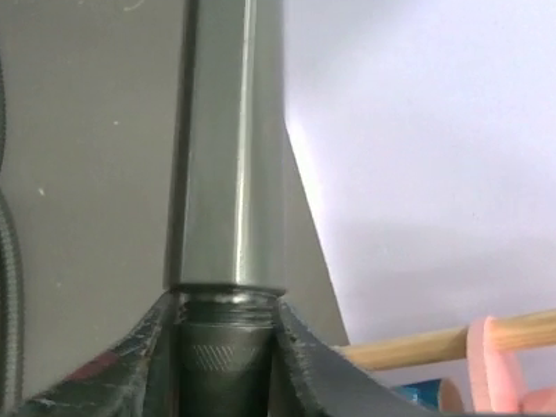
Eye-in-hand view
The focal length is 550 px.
**Question:** Depth reading at the spot at (427,384), in centimetres? Leave out the unit.
**Answer:** 50.9

**Question:** Estimate how far from the lens the spot at (157,176) is. (in centimetres) Leave out the unit.
**Answer:** 46.0

**Question:** What's the depth of the spot at (139,85) in this frame, in centimetres? Leave out the unit.
**Answer:** 47.6

**Question:** Camera-to-spot at (415,144) range, in centimetres? Leave out the unit.
**Answer:** 69.0

**Question:** Please tell me the depth of the spot at (542,3) as seen from the camera. (in centimetres) Leave out the unit.
**Answer:** 62.2

